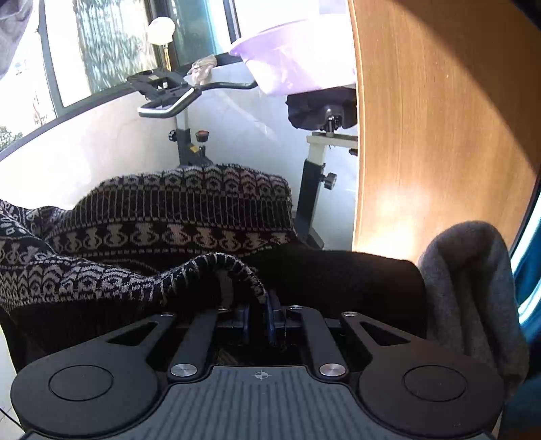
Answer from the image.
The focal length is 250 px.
Input: distance camera pixel [418, 91]
1) 490 mm
2) 59 mm
3) 242 mm
4) 120 mm
Output: 3) 242 mm
Input: Give the depth of pixel [134, 38] relative to the camera.
1) 1005 mm
2) 2088 mm
Output: 1) 1005 mm
Input: From pixel [115, 357], how far is pixel [167, 324]?
1) 24 mm
2) 98 mm
3) 49 mm
Output: 1) 24 mm
Input: How much distance separates the camera from pixel [337, 166]?
1) 1002 mm
2) 2049 mm
Output: 1) 1002 mm
Input: State how much farther from the camera pixel [230, 106] is than pixel [167, 324].
1) 1043 mm
2) 670 mm
3) 1623 mm
Output: 1) 1043 mm
